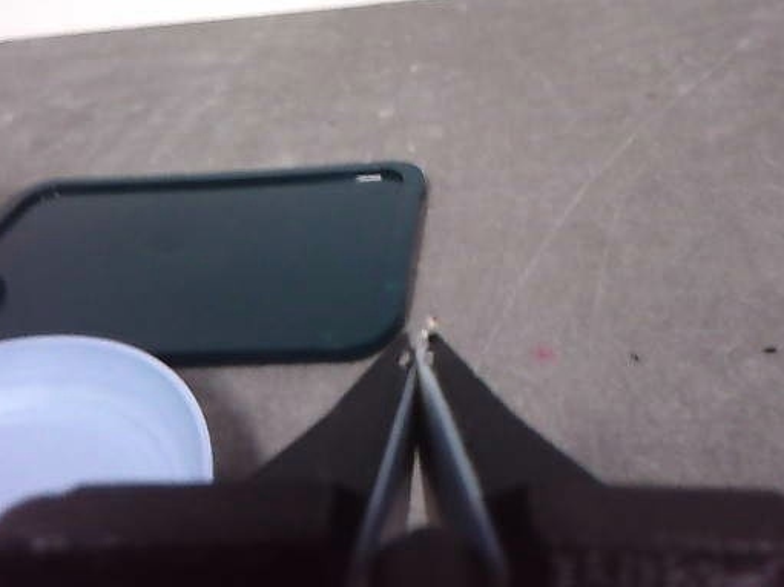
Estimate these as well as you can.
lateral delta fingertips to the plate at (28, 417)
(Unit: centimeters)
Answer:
17 cm to the left or so.
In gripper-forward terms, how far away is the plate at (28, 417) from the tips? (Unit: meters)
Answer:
Roughly 0.14 m ahead of the tips.
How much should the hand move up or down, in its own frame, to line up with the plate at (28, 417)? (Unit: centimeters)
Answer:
The gripper should go 11 cm down.
